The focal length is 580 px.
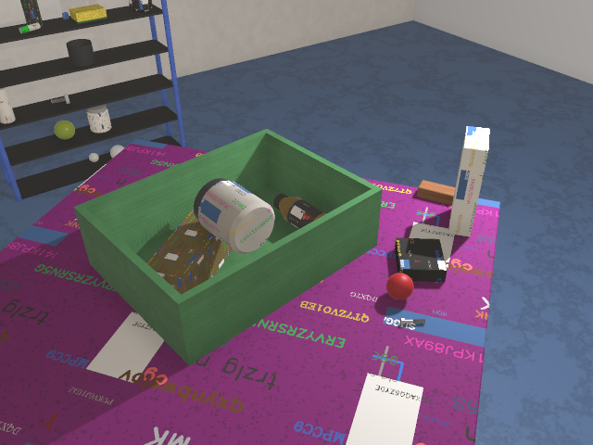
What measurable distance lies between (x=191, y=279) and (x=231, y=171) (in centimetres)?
29.5

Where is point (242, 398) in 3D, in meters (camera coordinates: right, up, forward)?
(-0.072, -0.234, 0.770)

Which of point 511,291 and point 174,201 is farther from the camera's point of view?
point 511,291

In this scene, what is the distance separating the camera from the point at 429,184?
1.151 m

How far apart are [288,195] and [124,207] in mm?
328

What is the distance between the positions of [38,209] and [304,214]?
5.112ft

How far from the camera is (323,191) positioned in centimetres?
106.3

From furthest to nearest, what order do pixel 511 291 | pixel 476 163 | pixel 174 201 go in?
pixel 511 291 → pixel 174 201 → pixel 476 163

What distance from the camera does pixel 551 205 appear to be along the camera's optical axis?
7.303 ft

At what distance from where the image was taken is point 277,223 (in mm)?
1081

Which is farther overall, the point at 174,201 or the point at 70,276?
the point at 174,201

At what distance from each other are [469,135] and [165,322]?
58.7 cm

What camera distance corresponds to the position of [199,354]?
820mm

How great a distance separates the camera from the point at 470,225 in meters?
1.035

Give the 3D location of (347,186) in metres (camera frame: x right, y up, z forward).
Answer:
(0.090, 0.062, 1.006)

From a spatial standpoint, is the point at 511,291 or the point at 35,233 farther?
the point at 511,291

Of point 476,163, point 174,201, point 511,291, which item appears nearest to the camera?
point 476,163

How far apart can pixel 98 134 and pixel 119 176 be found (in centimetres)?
125.9

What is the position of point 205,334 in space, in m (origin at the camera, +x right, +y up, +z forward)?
(-0.127, -0.156, 0.808)

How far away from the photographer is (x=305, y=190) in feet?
3.629

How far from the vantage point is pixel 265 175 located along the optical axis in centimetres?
117.9

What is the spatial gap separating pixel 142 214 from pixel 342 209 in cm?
35.4

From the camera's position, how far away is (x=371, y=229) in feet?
3.257
